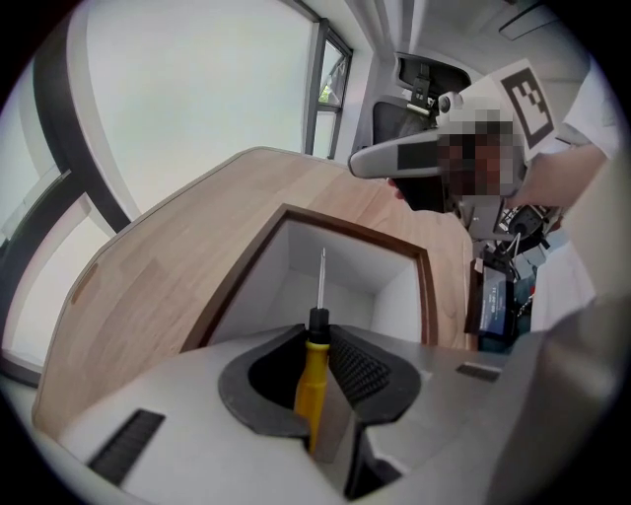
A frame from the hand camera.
1. If I drew a straight line from the spot at 372,292 to the box at pixel 357,226, how long would it be, in metres? Number only. Write missing for anything that's not in the picture.
0.100
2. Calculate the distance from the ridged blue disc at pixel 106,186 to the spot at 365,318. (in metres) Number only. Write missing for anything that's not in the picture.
missing
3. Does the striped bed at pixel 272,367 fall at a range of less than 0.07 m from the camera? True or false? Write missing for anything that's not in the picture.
missing
